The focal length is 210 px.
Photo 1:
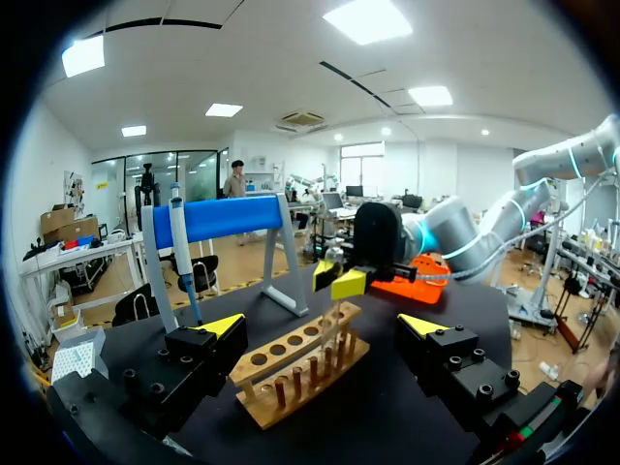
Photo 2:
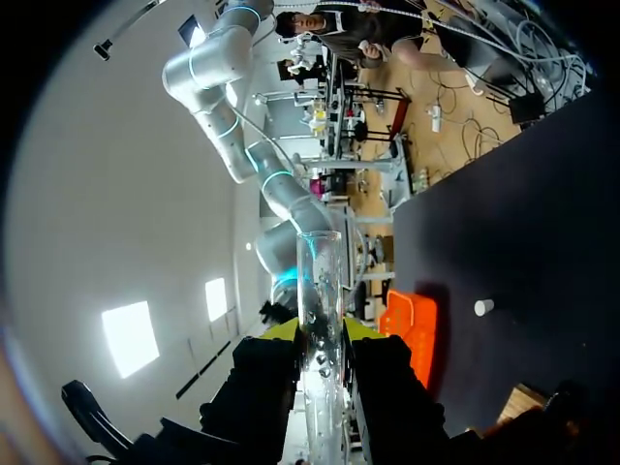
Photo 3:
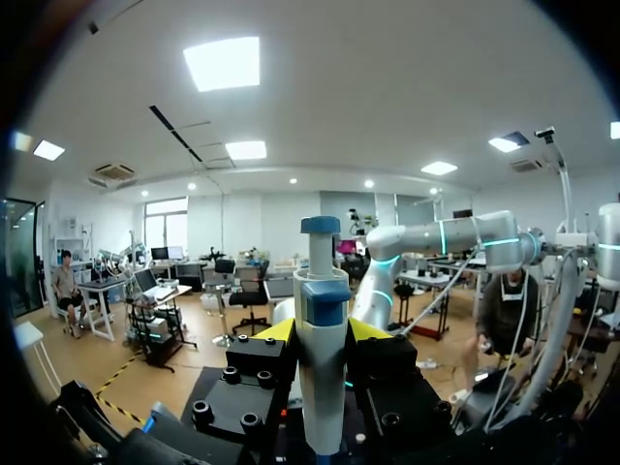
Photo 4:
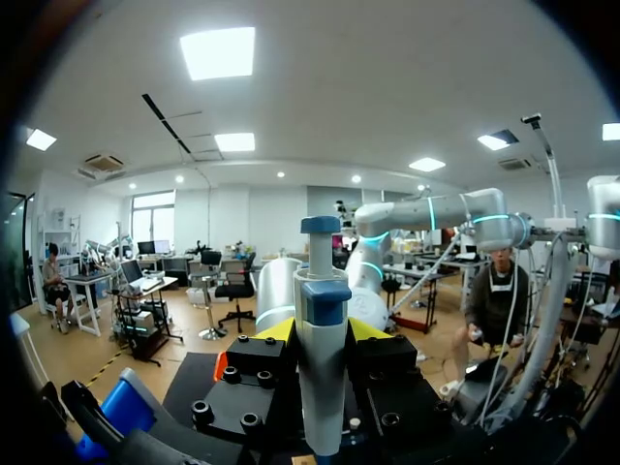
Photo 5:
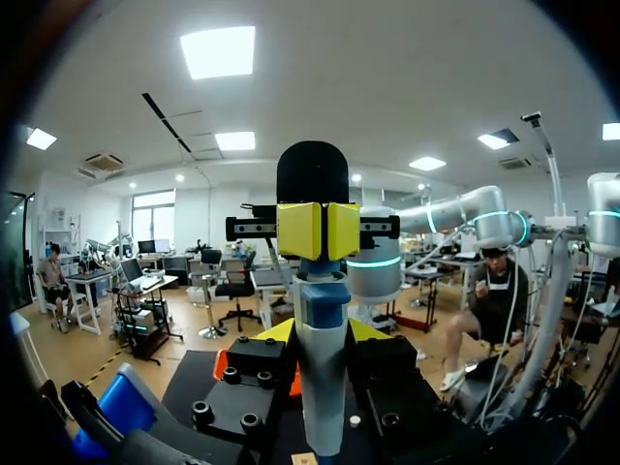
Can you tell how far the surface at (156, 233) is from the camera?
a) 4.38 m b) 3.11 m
a
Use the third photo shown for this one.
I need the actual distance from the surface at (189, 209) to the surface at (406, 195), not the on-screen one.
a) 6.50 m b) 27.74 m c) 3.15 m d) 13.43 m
a
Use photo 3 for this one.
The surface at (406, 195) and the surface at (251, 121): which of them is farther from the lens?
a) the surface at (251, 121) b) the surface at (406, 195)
b
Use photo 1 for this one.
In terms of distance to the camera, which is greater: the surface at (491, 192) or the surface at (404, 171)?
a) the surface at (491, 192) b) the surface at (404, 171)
b
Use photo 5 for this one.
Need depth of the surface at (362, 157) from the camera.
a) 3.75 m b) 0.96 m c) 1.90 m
a
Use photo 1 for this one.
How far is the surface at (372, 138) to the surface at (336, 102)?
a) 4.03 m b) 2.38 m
b
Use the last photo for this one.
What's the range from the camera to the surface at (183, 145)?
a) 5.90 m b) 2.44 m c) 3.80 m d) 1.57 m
b
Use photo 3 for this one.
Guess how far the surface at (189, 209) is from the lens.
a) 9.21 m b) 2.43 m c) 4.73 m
c
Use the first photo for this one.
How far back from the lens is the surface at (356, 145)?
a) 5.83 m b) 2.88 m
a
